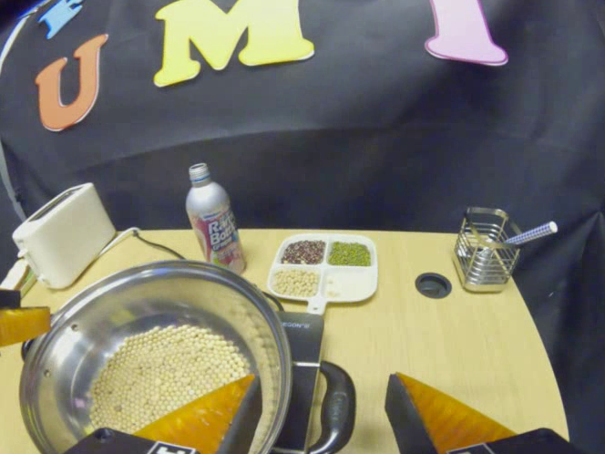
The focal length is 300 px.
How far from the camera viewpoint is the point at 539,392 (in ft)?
0.63

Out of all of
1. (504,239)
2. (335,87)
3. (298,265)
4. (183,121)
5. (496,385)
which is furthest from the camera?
(183,121)

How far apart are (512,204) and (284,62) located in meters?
0.58

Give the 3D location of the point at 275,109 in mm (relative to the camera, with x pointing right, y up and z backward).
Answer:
(-56, 267, -545)

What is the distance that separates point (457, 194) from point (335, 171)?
0.863ft

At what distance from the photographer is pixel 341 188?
612 mm

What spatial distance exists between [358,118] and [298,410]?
53.6 centimetres

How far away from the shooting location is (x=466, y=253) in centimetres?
37.4

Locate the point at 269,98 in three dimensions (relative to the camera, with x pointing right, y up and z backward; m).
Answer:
(-0.069, 0.292, -0.536)

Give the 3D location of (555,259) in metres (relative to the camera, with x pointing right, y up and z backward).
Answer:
(0.667, -0.065, -0.564)

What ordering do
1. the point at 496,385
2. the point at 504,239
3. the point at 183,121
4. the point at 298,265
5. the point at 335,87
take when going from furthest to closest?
the point at 183,121 > the point at 335,87 > the point at 298,265 > the point at 504,239 > the point at 496,385

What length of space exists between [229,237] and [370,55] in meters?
0.45

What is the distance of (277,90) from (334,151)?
0.18m

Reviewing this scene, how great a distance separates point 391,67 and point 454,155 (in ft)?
0.77

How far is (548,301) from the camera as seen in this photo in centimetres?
63.5

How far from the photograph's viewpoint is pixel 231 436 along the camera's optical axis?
0.254ft

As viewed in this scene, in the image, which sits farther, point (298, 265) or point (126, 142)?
point (126, 142)

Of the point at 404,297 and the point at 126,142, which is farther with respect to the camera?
the point at 126,142

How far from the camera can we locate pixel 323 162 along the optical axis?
0.59 metres

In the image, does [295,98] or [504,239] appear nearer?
[504,239]

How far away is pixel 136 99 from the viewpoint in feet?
1.80

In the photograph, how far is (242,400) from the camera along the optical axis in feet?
0.34

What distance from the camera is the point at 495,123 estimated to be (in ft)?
1.51
